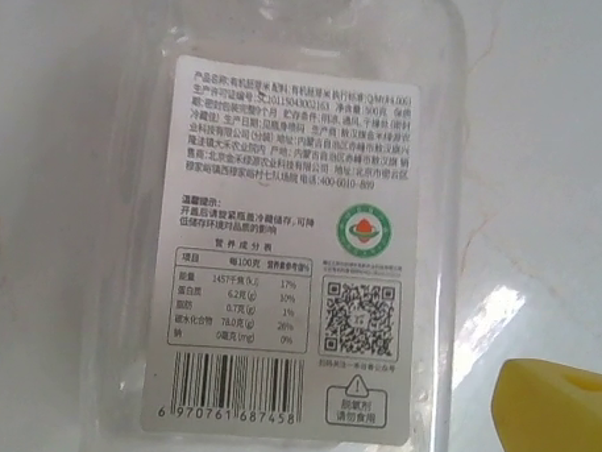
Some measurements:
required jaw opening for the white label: 0.06 metres.
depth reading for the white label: 0.12 metres.
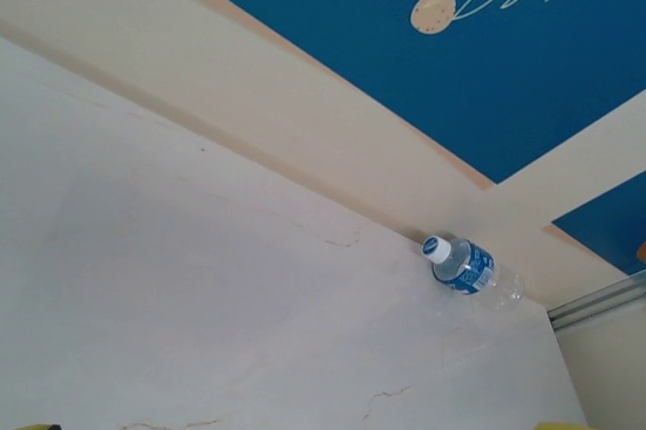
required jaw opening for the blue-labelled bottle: 0.06 metres.
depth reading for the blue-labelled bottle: 0.57 metres.
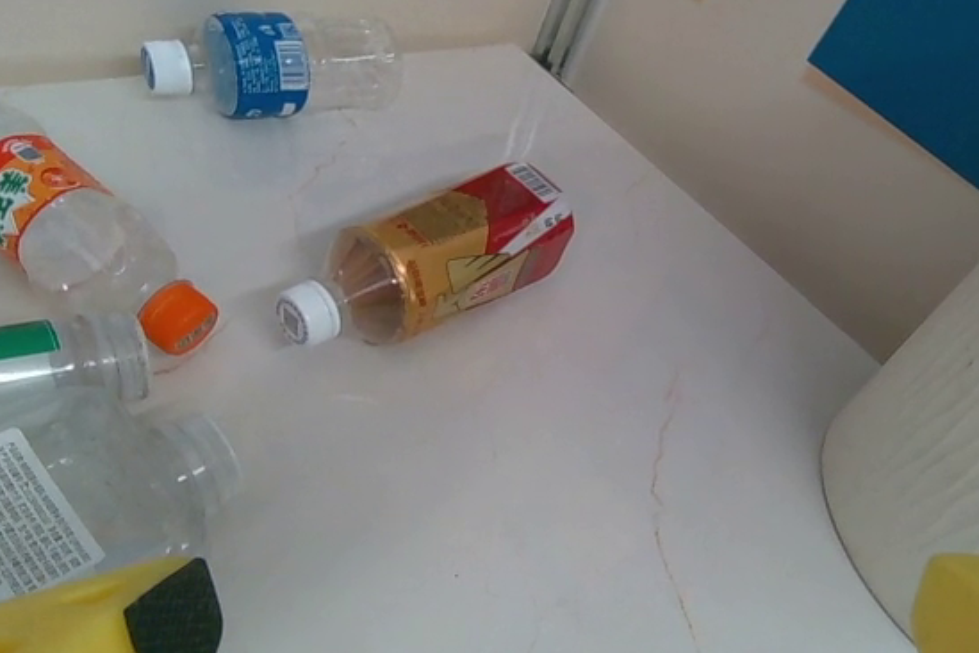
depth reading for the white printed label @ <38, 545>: 0.22 metres.
